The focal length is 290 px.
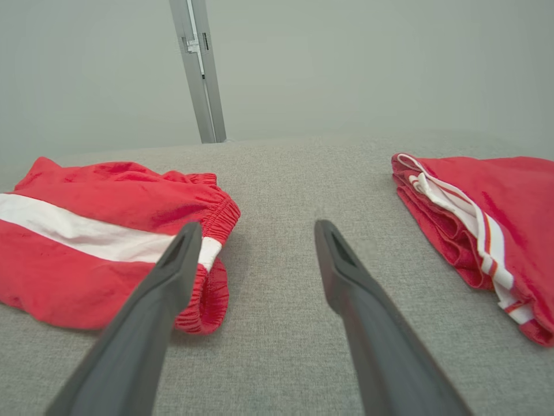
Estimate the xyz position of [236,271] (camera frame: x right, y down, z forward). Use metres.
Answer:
(-0.032, 0.051, 0.225)

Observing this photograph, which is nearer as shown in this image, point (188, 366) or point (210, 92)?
point (188, 366)

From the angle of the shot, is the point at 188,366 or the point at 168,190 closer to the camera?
the point at 188,366

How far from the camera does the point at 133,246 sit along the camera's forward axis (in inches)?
8.49

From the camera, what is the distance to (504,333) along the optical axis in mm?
185

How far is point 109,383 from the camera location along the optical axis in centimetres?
5.2

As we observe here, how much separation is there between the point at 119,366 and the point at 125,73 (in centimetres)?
79.3

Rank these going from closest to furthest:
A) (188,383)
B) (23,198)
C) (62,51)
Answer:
(188,383), (23,198), (62,51)

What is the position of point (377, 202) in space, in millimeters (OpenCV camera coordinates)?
(98, -5, 290)

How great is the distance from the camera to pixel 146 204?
0.706 ft

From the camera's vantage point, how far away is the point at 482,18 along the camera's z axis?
62.8 cm

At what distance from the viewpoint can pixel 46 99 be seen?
69.3 cm

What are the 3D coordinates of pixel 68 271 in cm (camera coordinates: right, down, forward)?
(-15.9, 4.9, 20.1)

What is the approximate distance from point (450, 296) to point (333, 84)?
616 millimetres

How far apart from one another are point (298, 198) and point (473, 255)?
0.15m

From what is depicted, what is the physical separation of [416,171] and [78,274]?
0.30 metres

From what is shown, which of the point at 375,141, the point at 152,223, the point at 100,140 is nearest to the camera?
the point at 152,223

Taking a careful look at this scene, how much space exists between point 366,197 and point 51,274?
0.941ft

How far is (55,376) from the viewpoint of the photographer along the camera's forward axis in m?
0.17

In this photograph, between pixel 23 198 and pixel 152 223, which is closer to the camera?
pixel 152 223

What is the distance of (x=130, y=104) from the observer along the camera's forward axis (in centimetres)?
71.1

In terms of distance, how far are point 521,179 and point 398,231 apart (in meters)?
0.12

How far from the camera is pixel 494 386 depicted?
16.2 cm
